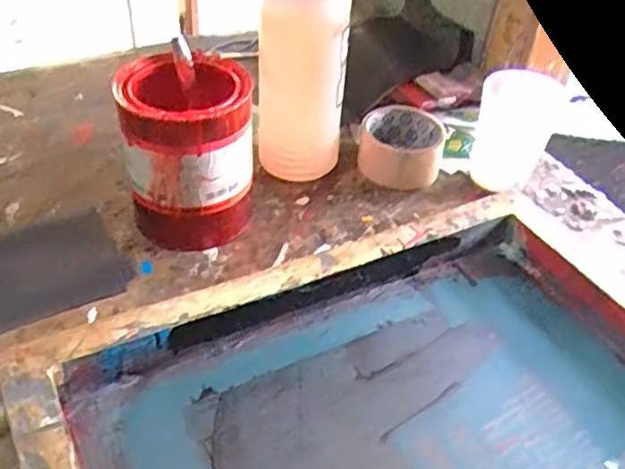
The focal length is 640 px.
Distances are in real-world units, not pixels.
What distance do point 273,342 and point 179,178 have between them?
0.151 meters

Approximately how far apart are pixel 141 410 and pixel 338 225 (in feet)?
0.842

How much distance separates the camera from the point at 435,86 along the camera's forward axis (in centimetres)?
73.1

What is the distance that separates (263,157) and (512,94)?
0.846 ft

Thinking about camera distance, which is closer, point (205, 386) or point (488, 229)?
point (205, 386)

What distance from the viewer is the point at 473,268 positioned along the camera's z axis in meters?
0.573

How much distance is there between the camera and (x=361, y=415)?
0.441 m

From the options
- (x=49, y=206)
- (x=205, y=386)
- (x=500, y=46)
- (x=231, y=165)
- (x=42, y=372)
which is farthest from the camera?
(x=500, y=46)

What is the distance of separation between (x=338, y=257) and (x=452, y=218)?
11.8cm

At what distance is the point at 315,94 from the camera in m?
0.610

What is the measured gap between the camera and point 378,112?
2.214ft

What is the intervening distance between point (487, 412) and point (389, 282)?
0.135m

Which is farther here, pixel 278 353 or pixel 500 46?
pixel 500 46

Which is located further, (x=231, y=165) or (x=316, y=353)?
(x=231, y=165)

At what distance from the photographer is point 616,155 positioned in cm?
107.5

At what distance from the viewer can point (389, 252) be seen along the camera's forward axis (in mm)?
525

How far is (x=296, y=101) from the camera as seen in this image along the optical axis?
622mm

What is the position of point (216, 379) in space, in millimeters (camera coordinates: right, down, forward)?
(-68, 102, 453)

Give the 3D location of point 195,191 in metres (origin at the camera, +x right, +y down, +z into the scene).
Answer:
(-0.096, -0.035, 0.531)

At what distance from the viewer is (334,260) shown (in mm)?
506

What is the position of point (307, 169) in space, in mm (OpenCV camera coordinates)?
(-5, -66, 658)

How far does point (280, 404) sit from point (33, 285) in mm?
256

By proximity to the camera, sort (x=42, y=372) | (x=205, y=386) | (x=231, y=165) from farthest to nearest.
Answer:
(x=231, y=165) > (x=205, y=386) > (x=42, y=372)
